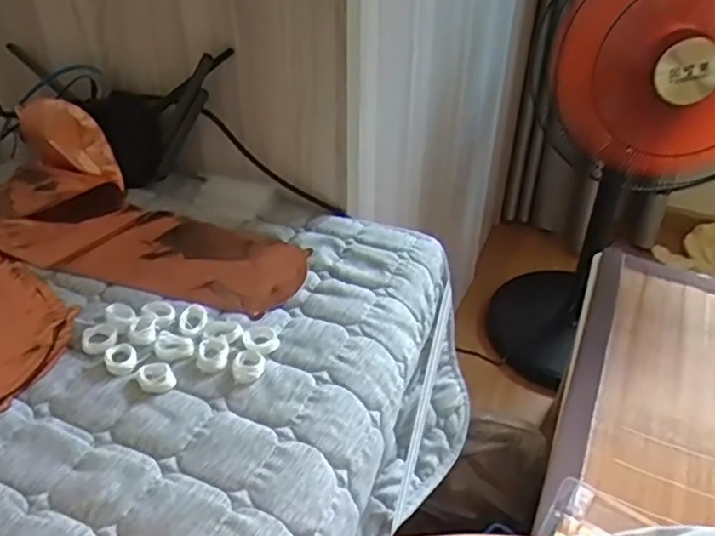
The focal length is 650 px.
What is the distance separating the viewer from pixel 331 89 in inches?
26.73

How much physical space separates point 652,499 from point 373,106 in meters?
0.638

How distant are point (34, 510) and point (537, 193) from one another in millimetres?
1631

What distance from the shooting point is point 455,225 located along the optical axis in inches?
54.07

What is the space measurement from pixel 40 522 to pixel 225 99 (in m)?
0.465

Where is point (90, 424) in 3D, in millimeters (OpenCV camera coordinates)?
(-216, 127, 526)

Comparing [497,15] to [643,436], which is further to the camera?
[497,15]

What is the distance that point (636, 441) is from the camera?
3.113 feet

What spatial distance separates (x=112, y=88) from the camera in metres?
0.776

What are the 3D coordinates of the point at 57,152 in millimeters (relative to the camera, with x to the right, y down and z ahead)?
(-366, -141, 794)

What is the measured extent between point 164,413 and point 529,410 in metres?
1.168

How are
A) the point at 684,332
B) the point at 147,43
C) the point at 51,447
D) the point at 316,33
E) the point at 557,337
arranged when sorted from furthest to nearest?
the point at 557,337
the point at 684,332
the point at 147,43
the point at 316,33
the point at 51,447

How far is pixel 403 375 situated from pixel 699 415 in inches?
25.44

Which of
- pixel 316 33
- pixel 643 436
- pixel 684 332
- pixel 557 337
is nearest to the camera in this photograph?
pixel 316 33

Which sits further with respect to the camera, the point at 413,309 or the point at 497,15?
the point at 497,15

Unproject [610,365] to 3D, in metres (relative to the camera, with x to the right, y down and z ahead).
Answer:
(0.408, 0.157, 1.048)

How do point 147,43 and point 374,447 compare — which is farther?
point 147,43

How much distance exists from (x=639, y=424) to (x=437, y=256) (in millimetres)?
488

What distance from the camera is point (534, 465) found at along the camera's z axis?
1235mm

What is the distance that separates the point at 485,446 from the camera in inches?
47.81

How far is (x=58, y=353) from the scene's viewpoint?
0.578 meters

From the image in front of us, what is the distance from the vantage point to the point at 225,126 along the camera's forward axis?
0.740m

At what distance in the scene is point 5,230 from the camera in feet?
2.329
